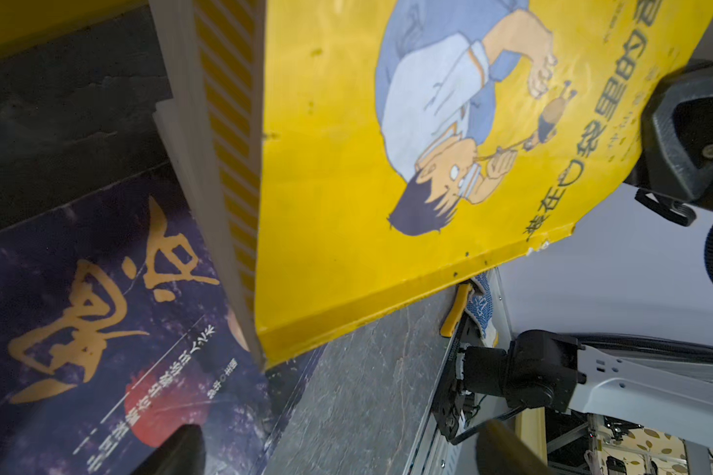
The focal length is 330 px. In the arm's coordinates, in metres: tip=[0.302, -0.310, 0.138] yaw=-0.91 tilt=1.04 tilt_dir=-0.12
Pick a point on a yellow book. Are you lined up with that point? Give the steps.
Yellow book: at (399, 123)
Spot straight below the gripper: (186, 403)
Error right in the image ≈ -0.011 m, ignoring height (the point only appears right of the landing spot because of the viewpoint)
Error up in the image ≈ 0.077 m
Image right, in the arm's axes = (cos(yaw), sin(yaw)) = (cos(-0.91), sin(-0.91)) = (0.614, -0.790)
Image up, in the arm's axes = (-sin(yaw), cos(yaw)) = (0.790, 0.614)
Move = error right × image right + error up × image up = -0.011 × (0.614, -0.790) + 0.077 × (0.790, 0.614) = (0.054, 0.056) m
Goal = tip + move = (0.302, -0.310) + (0.054, 0.056) = (0.356, -0.254) m
Length of the move = √(0.054² + 0.056²) = 0.078 m
Lined up (within 0.02 m)? 0.078 ≥ 0.02, so no
